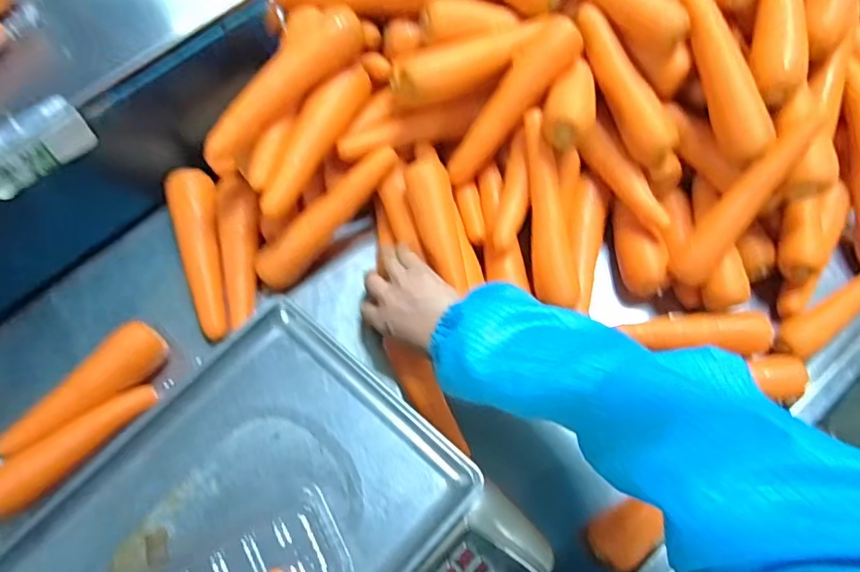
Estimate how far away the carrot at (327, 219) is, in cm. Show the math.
Endpoints: (261, 283), (397, 155)
Actual span ≈ 19.3 cm
Span in pixels = √((397 - 261)² + (283 - 155)²) = 187 px
Focal length ≈ 580 px
Distance = focal length · actual span / span in pixels = 580 · 19.3 / 187 = 59.9 cm
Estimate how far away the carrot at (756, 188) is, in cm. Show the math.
Endpoints: (816, 109), (678, 283)
Actual span ≈ 21.5 cm
Span in pixels = √((816 - 678)² + (283 - 109)²) = 222 px
Distance = focal length · actual span / span in pixels = 580 · 21.5 / 222 = 56.2 cm
